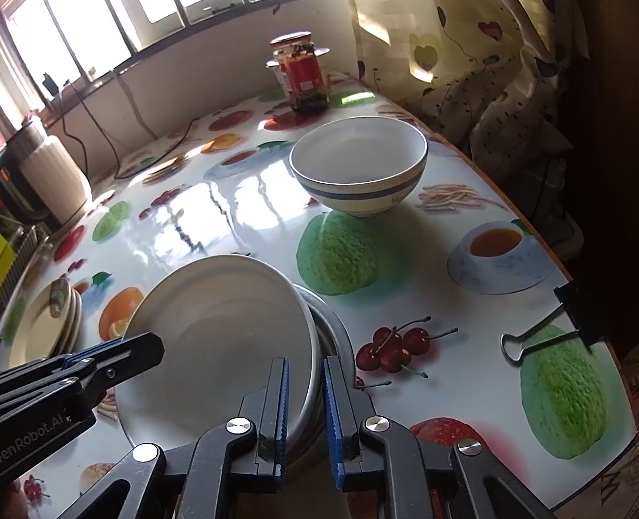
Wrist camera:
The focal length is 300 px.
The photo places the spot at pixel x=460, y=458 at a depth of 58 millimeters.
The photo places the spot at pixel x=237, y=102 at a depth of 611 millimeters.
The photo places the spot at pixel x=481, y=221 at a depth of 227 millimeters.
The photo places the spot at pixel x=332, y=66 at a depth of 603 millimeters.
The photo places the spot at pixel x=127, y=141 at a depth of 609 millimeters.
The photo places the spot at pixel x=427, y=404 at a depth of 151 millimeters.
Measured from the camera, the spot at pixel x=339, y=479 is 60 millimeters away.
The spot at pixel x=481, y=221 and the spot at pixel x=127, y=141 are 772 millimeters apart.
